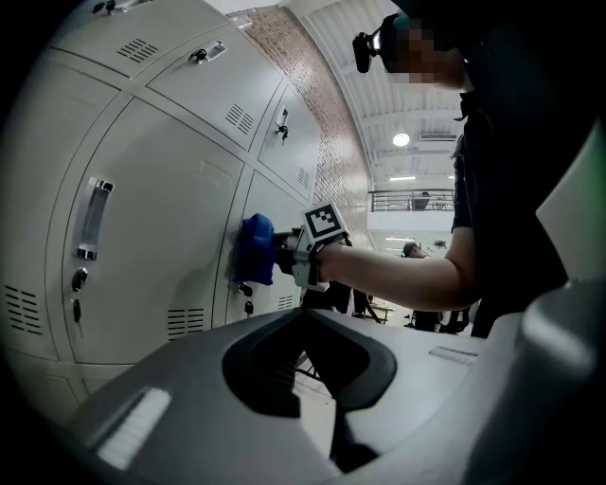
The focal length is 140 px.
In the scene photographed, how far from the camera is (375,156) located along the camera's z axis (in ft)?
12.987

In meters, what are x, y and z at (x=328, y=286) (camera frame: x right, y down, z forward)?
(0.050, 0.093, 0.281)

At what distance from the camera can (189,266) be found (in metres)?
0.207

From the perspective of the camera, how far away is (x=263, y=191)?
0.345 m

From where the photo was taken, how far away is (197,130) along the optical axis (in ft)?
0.620

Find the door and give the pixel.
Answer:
(160, 227)

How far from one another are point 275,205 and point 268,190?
4.3 cm

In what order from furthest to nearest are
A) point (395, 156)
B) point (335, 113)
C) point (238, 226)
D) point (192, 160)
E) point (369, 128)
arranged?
1. point (395, 156)
2. point (369, 128)
3. point (335, 113)
4. point (238, 226)
5. point (192, 160)

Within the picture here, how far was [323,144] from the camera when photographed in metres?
1.600

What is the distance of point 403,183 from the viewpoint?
4.092 m

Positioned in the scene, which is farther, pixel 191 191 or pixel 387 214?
pixel 387 214

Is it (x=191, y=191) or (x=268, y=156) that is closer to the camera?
(x=191, y=191)

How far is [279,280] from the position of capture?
16.07 inches

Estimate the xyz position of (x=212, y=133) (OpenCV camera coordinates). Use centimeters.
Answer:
(-18.0, -21.5, 21.5)

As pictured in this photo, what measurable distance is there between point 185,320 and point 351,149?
3.599 meters

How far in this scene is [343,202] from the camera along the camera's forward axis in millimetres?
2226

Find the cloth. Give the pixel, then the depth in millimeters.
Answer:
[253, 249], 261 millimeters

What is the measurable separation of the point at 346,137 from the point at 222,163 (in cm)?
311.4

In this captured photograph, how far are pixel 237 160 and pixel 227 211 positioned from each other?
0.385 ft
